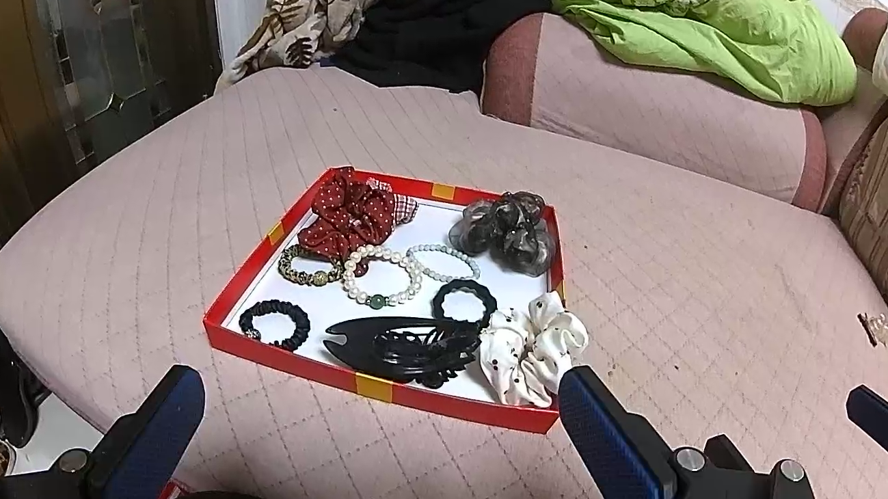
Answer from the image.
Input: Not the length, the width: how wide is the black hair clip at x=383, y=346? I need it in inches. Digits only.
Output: 1.7
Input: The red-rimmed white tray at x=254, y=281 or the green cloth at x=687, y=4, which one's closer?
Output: red-rimmed white tray
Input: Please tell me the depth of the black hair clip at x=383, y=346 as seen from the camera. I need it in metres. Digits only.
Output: 0.277
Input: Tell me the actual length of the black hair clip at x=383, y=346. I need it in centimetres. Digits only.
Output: 10.3
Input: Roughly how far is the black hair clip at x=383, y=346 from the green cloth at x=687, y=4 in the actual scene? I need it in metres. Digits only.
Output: 0.823
